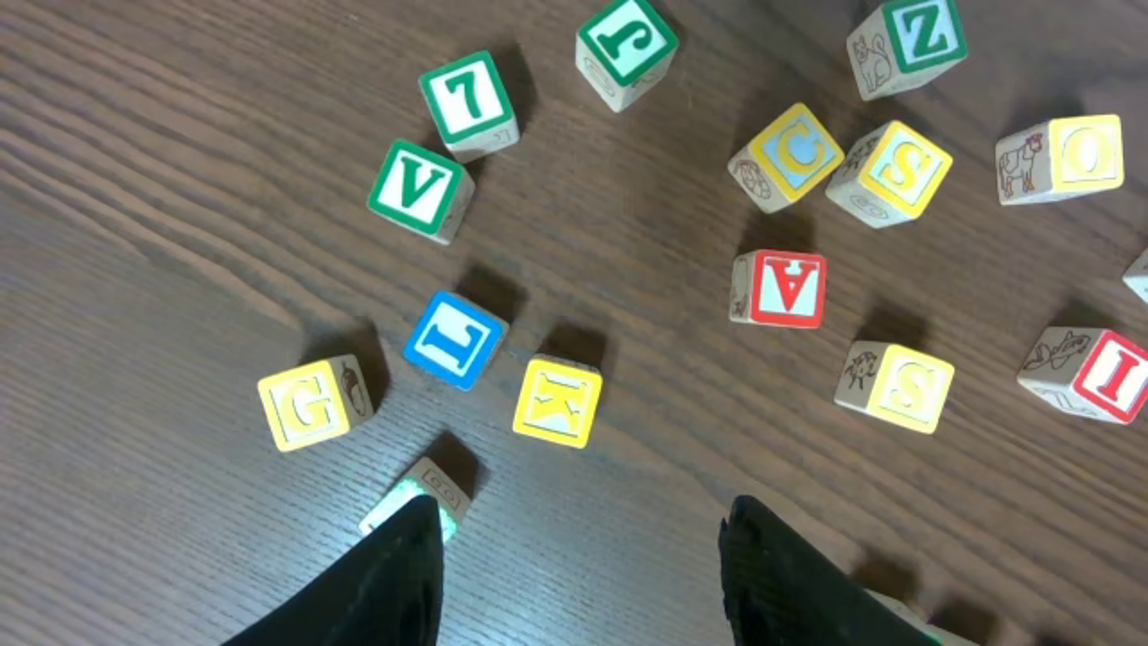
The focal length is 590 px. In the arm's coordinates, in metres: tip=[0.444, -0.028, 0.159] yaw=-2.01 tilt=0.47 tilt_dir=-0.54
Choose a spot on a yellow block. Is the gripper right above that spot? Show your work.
Yellow block: at (560, 393)
Where the gripper would land: (557, 412)
Error right in the image ≈ 0.001 m
Error up in the image ≈ 0.007 m
Image right, in the arm's axes = (cos(yaw), sin(yaw)) = (cos(-2.01), sin(-2.01)) = (-0.425, -0.905)
Image up, in the arm's axes = (-sin(yaw), cos(yaw)) = (0.905, -0.425)
Move = error right · image right + error up · image up = 0.001 · (-0.425, -0.905) + 0.007 · (0.905, -0.425) = (0.006, -0.004) m
Goal = tip + move = (0.444, -0.028) + (0.006, -0.004) = (0.450, -0.032) m
Distance to move = √(0.006² + (-0.004)²) = 0.007 m
Lined up (within 0.02 m)? 0.007 < 0.02, so yes
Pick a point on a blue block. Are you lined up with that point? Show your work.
Blue block: at (456, 338)
Where the gripper would land: (557, 412)
Error right in the image ≈ -0.040 m
Error up in the image ≈ 0.029 m
Image right, in the arm's axes = (cos(yaw), sin(yaw)) = (cos(-2.01), sin(-2.01)) = (-0.425, -0.905)
Image up, in the arm's axes = (-sin(yaw), cos(yaw)) = (0.905, -0.425)
Move = error right · image right + error up · image up = -0.040 · (-0.425, -0.905) + 0.029 · (0.905, -0.425) = (0.043, 0.024) m
Goal = tip + move = (0.444, -0.028) + (0.043, 0.024) = (0.487, -0.004) m
Distance to move = √(0.043² + 0.024²) = 0.049 m
Lined up (within 0.02 m)? 0.049 ≥ 0.02, so no
